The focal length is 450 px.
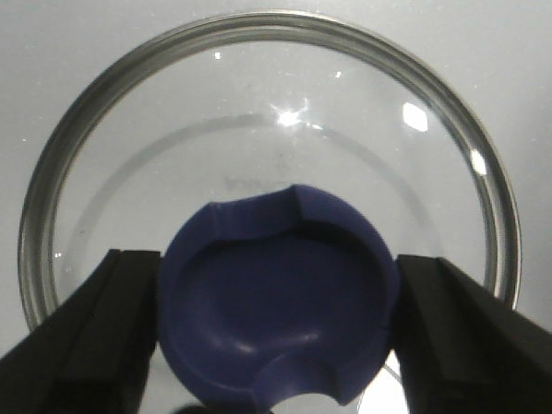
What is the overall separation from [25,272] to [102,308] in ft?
0.222

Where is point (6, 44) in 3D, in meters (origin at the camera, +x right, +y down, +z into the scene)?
(-0.119, -0.072, 0.197)

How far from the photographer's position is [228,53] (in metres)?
0.199

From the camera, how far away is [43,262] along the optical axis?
0.458ft

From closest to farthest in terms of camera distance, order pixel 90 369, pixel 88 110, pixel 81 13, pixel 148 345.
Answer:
pixel 90 369
pixel 148 345
pixel 88 110
pixel 81 13

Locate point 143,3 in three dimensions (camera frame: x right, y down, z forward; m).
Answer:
(-0.059, -0.091, 0.198)

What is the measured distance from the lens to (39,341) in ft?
0.250

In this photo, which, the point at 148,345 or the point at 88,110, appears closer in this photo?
the point at 148,345

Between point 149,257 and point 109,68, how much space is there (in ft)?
0.246

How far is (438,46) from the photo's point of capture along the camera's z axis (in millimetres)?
202

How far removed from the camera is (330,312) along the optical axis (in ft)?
0.336

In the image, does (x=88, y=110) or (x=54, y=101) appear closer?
(x=88, y=110)

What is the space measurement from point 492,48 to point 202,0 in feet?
0.435

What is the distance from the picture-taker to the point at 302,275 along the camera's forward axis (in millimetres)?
101

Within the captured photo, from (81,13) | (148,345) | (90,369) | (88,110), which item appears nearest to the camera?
(90,369)

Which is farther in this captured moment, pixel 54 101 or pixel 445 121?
pixel 54 101

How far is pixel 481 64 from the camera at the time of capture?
0.203m

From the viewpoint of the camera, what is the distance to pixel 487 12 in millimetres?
202

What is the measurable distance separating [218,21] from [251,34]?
1.2 centimetres

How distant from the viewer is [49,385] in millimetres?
69

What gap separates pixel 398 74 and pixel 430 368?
0.106m

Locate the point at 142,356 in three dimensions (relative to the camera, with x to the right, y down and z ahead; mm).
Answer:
(-26, 29, 90)

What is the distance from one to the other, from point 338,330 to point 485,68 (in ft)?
0.518
